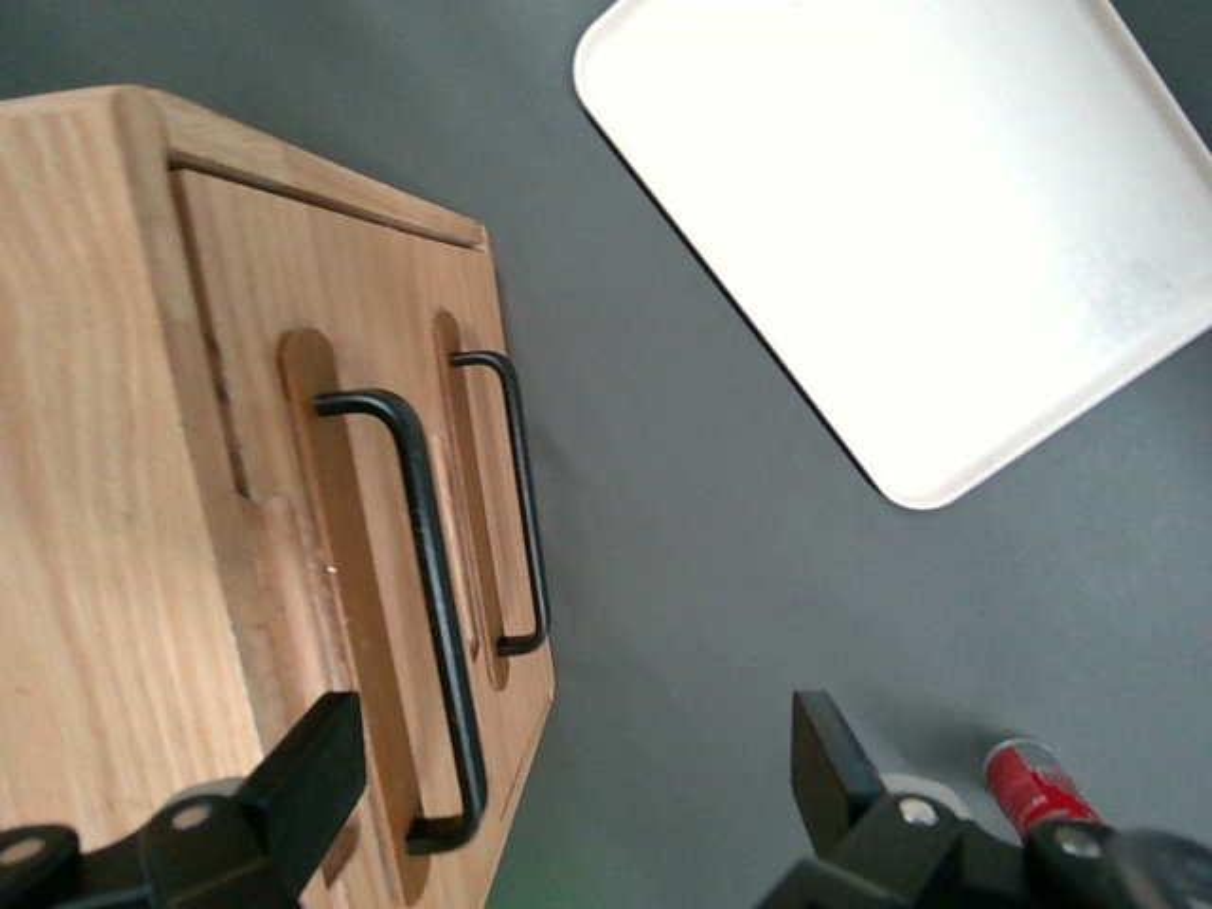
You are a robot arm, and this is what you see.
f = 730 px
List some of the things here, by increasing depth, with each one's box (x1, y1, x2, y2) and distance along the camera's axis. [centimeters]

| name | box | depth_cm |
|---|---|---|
| wooden cabinet | [0, 87, 553, 907] | 20.7 |
| white tray | [576, 0, 1212, 508] | 46.2 |
| red can | [985, 739, 1102, 839] | 50.0 |

